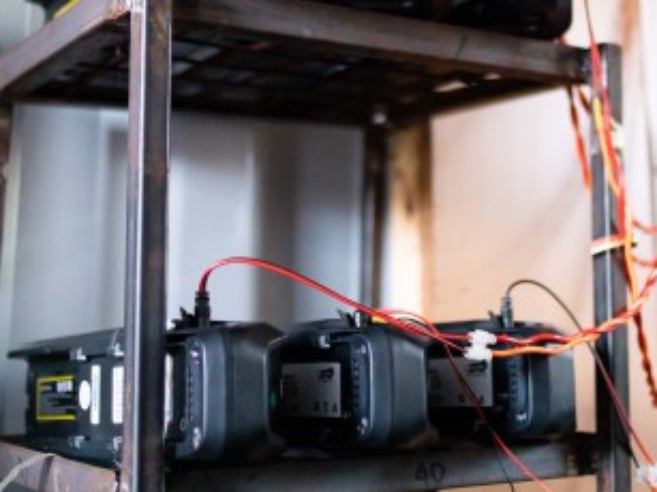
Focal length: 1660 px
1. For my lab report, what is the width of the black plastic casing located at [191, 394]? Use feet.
0.3 ft
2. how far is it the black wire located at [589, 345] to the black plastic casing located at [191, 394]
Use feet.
1.2 ft
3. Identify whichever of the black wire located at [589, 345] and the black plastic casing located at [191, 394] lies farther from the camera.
the black wire
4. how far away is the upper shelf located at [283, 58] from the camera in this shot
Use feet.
4.8 ft
